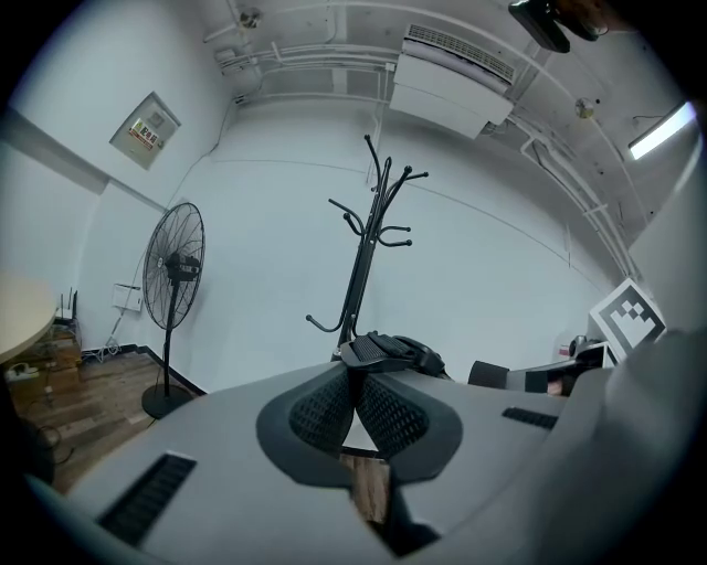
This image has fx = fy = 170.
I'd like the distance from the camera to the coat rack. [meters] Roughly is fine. 0.6
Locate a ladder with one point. no ladder in view
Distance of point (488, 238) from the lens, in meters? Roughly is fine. 1.2
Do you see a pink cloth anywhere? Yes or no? no
